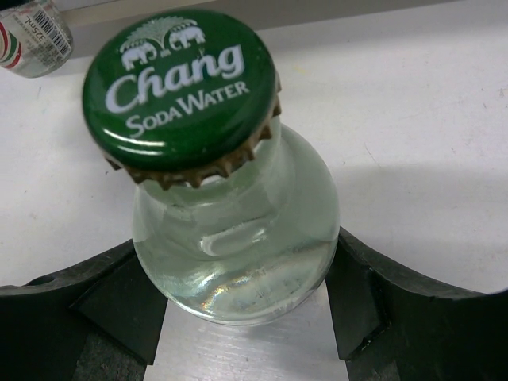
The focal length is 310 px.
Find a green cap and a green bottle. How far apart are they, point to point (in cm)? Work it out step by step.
Green cap: at (180, 99), depth ≈ 5.8 cm
Green bottle: at (235, 226), depth ≈ 8.6 cm
Gap in the image plane ≈ 2.8 cm
Depth gap = 8.6 − 5.8 = 2.8 cm
Straight-line distance = √(gap in the image plane² + depth gap²) = √(2.8² + 2.8²) = 4.0 cm
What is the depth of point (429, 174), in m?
0.193
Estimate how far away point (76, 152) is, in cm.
28.5
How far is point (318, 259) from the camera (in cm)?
10.3
